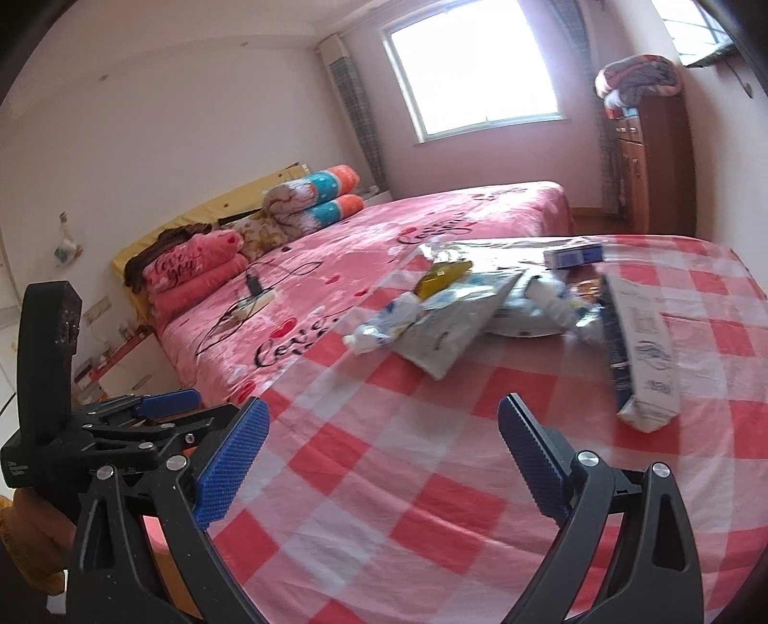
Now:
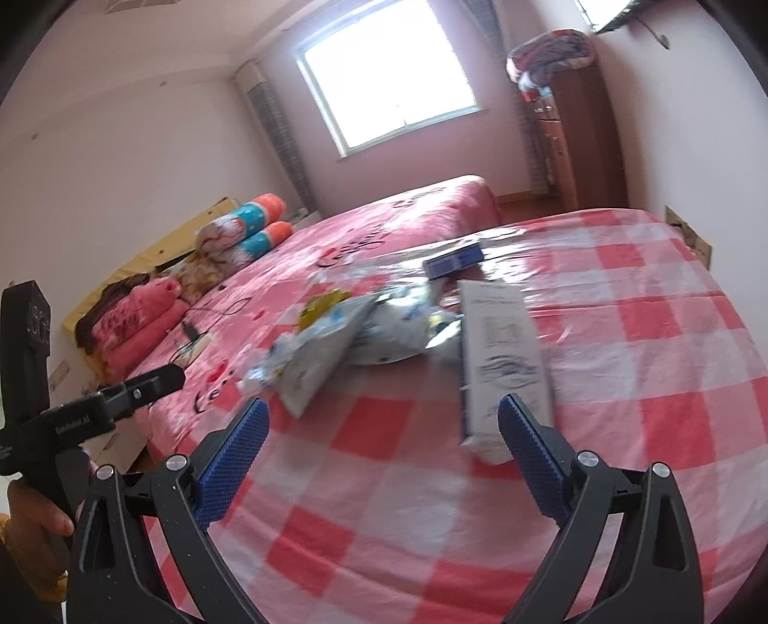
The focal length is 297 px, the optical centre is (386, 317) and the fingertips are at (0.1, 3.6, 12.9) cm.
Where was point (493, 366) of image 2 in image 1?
[644, 348]
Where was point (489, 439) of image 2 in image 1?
[647, 408]
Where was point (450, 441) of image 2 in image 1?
[595, 414]
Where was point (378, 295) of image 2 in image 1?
[522, 271]
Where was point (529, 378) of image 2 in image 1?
[667, 363]
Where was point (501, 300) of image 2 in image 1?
[639, 296]
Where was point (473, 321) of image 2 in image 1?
[625, 308]
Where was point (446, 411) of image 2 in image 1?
[587, 387]
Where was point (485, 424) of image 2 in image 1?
[645, 394]
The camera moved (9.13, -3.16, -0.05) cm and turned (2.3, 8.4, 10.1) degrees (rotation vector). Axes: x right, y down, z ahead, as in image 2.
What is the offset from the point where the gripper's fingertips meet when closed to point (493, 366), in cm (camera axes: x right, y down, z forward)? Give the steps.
In image 1: (644, 348)
Lens distortion: too large to triangulate
Depth ≈ 17.0 cm
Right of the camera ≈ 6.5 cm
Down from the camera ≈ 3.0 cm
Offset = (right, down, depth) - fingertips = (6.5, 3.0, 17.0) - (0.1, 3.6, 12.9) = (6.4, -0.6, 4.1) cm
Would closing now pinch that exact spot? no
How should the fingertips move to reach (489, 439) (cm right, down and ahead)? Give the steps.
In image 1: (647, 408)
Lens distortion: too large to triangulate
Depth ≈ 14.2 cm
Right of the camera ≈ 5.5 cm
Down from the camera ≈ 6.6 cm
Offset = (right, down, depth) - fingertips = (5.5, 6.6, 14.2) - (0.1, 3.6, 12.9) = (5.4, 3.0, 1.3) cm
Would closing now pinch that exact spot? no
